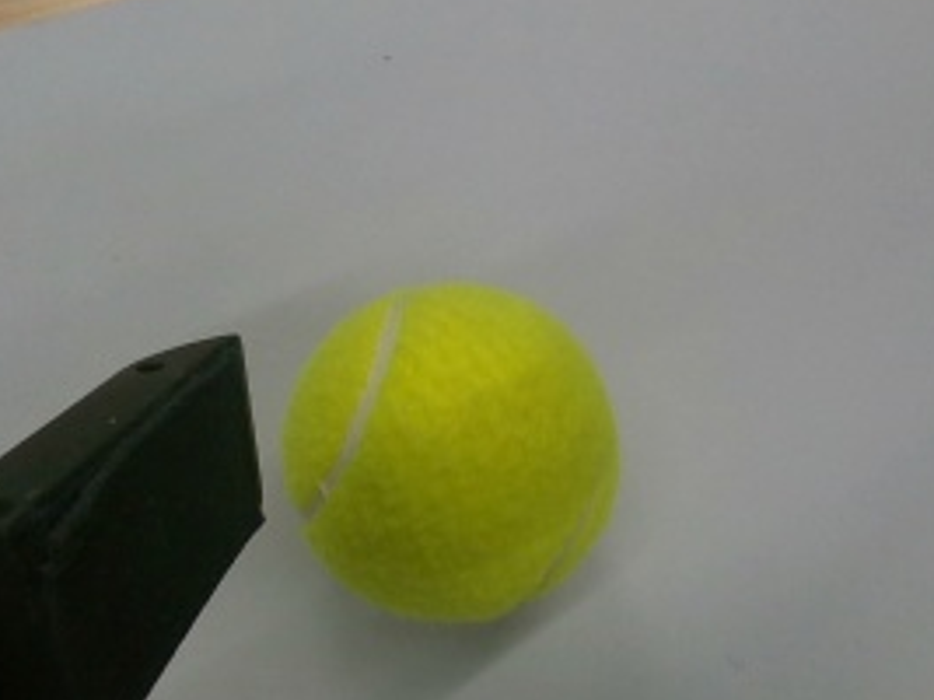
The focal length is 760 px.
**Question:** check: width of the tennis ball < 4 cm?
A) Yes
B) No
**Answer:** B

**Question:** What's the depth to the tennis ball?
A) 13 cm
B) 8 cm
**Answer:** A

